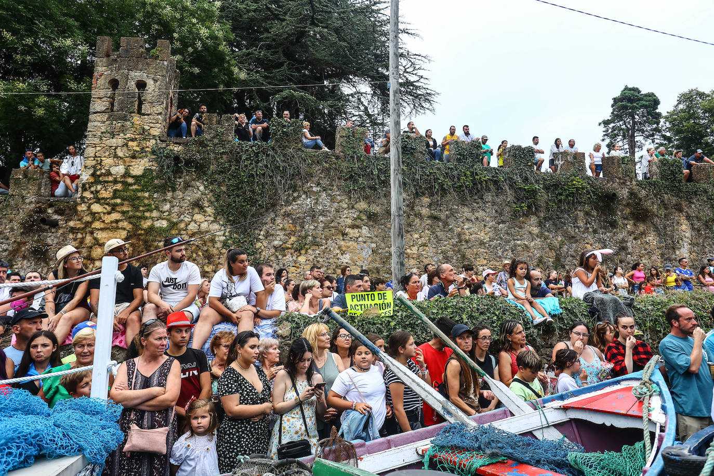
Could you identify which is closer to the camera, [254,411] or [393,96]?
[254,411]

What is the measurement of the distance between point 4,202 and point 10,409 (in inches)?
394

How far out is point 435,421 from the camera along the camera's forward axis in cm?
490

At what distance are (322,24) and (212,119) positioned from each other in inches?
309

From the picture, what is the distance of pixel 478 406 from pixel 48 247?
372 inches

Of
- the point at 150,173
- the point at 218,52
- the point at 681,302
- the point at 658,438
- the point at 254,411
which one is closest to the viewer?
the point at 658,438

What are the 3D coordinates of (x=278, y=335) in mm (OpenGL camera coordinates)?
(-949, -1182, -5926)

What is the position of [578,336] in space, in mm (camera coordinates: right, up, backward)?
(2680, -1194, -5922)

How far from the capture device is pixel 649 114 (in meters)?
36.7

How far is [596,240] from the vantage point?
1418cm

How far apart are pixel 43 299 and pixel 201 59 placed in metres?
11.3

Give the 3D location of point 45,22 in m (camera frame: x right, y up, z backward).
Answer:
(-8.47, 5.87, -13.28)

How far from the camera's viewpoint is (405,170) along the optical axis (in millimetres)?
12469

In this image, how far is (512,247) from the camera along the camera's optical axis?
43.3ft

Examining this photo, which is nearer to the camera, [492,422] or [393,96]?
[492,422]

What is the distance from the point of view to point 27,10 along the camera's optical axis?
13.0 meters

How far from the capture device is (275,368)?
455 cm

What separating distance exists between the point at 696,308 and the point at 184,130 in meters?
11.1

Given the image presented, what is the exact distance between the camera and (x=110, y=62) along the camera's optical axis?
10766 millimetres

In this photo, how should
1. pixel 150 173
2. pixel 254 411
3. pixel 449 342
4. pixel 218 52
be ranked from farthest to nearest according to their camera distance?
pixel 218 52, pixel 150 173, pixel 449 342, pixel 254 411

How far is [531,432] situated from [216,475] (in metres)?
2.58

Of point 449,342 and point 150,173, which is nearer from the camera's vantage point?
point 449,342

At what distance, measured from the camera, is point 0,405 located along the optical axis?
227cm
